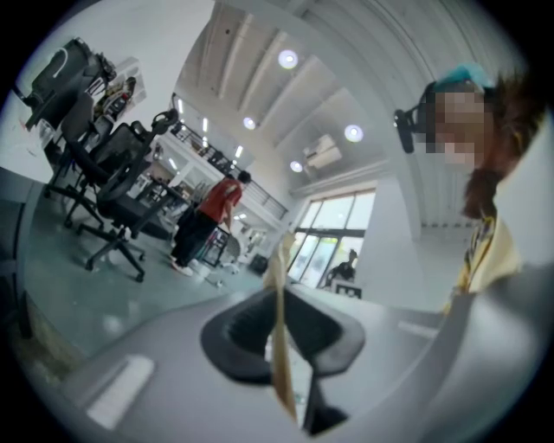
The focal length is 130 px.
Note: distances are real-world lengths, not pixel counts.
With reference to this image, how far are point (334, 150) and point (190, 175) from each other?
6.01 meters

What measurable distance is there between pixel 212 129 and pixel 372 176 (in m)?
7.55

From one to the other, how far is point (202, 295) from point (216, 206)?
1057 millimetres

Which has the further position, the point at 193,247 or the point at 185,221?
the point at 185,221

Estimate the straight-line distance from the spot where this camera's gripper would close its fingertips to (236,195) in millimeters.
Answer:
1707

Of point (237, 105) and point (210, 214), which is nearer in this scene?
point (210, 214)

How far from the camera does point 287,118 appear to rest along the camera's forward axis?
454.0cm

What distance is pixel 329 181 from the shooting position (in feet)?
15.96

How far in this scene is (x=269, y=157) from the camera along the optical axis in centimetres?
624.3

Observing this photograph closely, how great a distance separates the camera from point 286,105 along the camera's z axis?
4.08 meters

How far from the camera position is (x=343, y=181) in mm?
4508

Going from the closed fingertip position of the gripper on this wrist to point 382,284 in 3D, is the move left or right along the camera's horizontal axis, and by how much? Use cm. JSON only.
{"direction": "right", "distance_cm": 194.3}

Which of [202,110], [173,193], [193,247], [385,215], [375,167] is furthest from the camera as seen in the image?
[202,110]

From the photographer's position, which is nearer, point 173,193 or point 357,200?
point 173,193

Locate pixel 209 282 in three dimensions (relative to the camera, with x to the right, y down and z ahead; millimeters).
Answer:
(-929, 830, 1565)

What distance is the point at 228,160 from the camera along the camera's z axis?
5.55 metres

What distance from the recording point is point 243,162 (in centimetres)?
667.5

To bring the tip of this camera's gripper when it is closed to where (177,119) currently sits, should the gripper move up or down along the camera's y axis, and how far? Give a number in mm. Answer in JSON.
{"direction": "up", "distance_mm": 749}

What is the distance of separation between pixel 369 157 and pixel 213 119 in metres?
7.04

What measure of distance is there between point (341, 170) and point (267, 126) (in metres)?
3.93

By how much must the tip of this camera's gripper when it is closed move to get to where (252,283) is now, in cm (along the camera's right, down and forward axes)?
(-64.5, 146.9, 289.6)

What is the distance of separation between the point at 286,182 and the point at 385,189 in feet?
15.29

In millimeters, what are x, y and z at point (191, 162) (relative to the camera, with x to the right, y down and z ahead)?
(-3471, -2397, 4417)

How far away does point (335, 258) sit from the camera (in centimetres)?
349.3

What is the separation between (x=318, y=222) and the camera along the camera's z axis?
4999 millimetres

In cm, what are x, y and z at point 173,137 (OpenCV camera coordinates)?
(-422.3, -342.6, 387.2)

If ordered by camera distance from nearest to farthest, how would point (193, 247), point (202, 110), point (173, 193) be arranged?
point (173, 193), point (193, 247), point (202, 110)
